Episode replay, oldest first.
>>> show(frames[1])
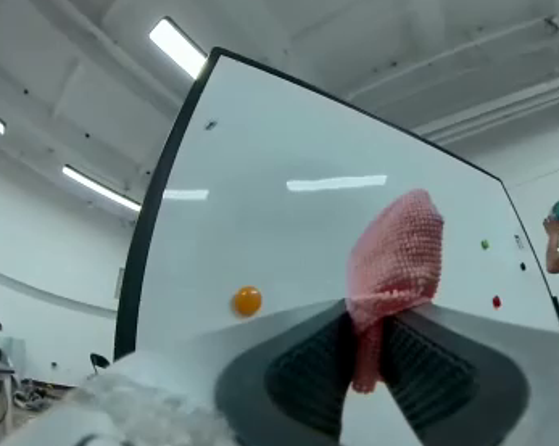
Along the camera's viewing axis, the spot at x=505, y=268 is 49 cm out.
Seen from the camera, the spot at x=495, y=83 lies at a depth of 167 cm.
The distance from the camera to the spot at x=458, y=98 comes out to 195 cm.
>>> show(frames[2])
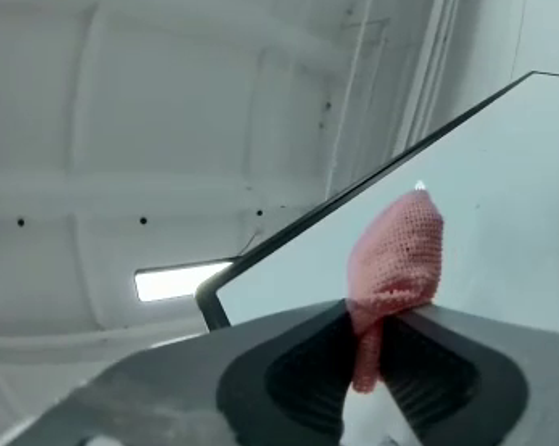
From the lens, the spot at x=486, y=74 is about 134 cm away.
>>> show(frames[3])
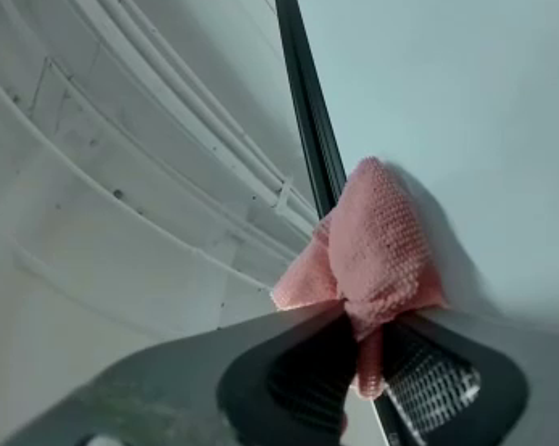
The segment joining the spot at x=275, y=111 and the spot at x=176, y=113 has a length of 78 cm.
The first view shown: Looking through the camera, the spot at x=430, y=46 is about 179 cm away.
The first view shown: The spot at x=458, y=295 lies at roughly 38 cm from the camera.
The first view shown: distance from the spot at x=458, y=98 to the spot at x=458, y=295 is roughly 270 cm
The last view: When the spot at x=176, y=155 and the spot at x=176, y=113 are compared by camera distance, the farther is the spot at x=176, y=155.
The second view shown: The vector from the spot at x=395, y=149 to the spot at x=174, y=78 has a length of 188 cm.
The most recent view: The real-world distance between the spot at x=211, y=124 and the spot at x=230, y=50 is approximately 56 cm.
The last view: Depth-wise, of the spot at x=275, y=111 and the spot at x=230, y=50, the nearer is the spot at x=230, y=50.
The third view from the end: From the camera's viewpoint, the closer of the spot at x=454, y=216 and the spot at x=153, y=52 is the spot at x=454, y=216.
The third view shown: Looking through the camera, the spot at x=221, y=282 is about 222 cm away.
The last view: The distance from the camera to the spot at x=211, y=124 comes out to 143 cm.
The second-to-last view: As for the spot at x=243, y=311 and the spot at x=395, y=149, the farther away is the spot at x=395, y=149.
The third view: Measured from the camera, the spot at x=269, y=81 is 157 cm away.
